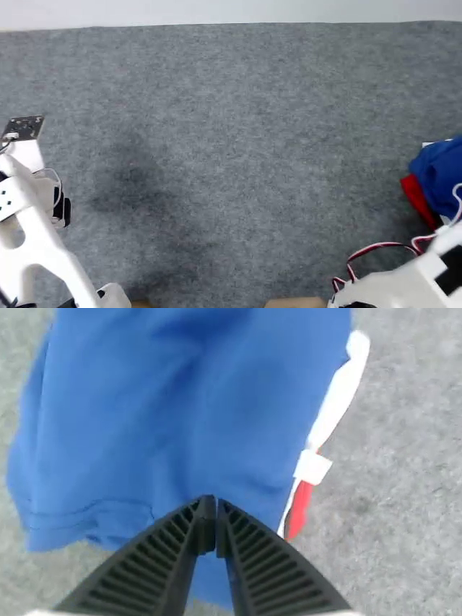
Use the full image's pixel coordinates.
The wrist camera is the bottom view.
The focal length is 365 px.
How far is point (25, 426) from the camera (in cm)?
18.3
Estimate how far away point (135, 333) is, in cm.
17.9
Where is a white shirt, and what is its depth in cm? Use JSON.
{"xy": [341, 390], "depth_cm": 18.4}
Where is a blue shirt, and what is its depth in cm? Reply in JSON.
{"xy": [183, 390], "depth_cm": 19.0}
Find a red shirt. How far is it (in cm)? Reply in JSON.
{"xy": [296, 508], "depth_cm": 21.9}
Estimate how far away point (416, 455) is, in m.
0.25
